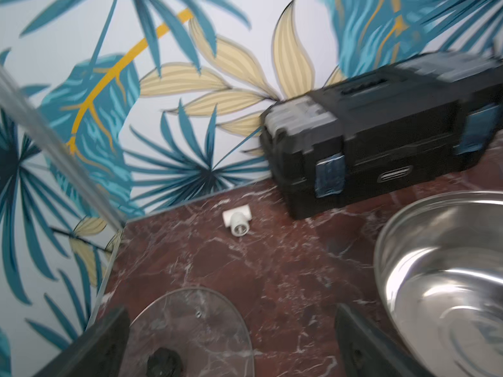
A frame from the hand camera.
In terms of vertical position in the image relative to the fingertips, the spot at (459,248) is further up.
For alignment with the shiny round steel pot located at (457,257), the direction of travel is right.
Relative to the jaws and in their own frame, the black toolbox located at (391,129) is 26 cm to the right, 1 cm up and 30 cm forward.
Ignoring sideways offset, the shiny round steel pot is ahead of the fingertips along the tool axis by 17 cm.
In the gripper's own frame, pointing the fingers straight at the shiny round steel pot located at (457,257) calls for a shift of 32 cm to the right and 13 cm down.
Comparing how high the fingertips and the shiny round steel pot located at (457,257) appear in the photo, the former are lower.
